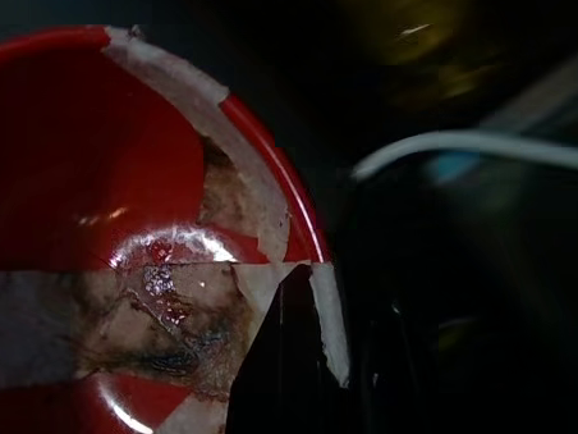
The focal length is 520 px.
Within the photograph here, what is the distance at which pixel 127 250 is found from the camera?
6.15 inches

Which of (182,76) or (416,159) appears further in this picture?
(416,159)

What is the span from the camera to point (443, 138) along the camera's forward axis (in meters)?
0.32

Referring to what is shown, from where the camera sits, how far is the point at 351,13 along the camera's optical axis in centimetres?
32.5

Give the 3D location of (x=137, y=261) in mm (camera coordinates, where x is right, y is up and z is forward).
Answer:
(-46, -13, 154)

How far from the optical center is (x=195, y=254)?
0.485 ft

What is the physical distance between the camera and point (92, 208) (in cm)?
15.5

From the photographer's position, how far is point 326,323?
0.08 metres

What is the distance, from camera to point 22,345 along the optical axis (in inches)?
6.14

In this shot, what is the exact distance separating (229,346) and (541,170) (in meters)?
0.24

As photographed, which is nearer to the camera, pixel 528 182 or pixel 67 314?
pixel 67 314

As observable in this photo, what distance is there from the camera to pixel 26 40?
0.10 metres

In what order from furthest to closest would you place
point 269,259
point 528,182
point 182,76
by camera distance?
point 528,182 → point 269,259 → point 182,76

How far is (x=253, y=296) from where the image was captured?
0.13 metres

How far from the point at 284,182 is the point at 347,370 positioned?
3.2cm

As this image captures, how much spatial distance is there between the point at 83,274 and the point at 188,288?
0.04m

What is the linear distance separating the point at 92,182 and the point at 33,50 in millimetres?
53

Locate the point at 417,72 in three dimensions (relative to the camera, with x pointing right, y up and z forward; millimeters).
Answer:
(84, 95, 340)

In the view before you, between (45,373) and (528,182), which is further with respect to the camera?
(528,182)

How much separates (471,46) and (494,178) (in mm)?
88

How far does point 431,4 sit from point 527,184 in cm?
12.3

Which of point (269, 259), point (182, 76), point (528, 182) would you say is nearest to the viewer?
point (182, 76)

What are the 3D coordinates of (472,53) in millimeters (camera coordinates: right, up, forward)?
(116, 104, 330)
